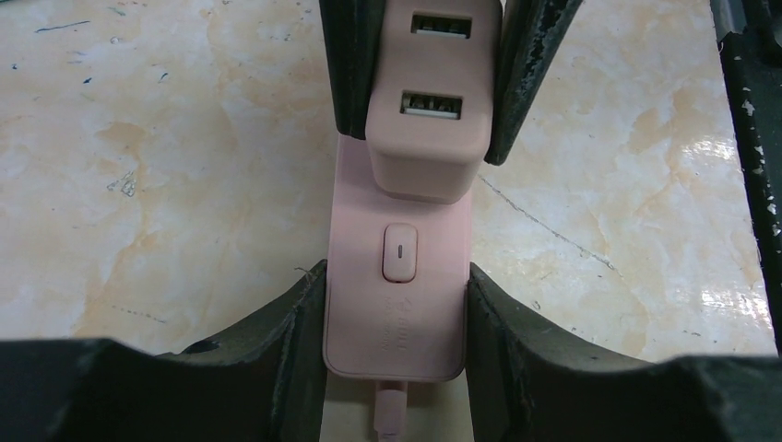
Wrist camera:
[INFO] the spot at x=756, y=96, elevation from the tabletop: 0.0 cm
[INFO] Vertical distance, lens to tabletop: 15.2 cm
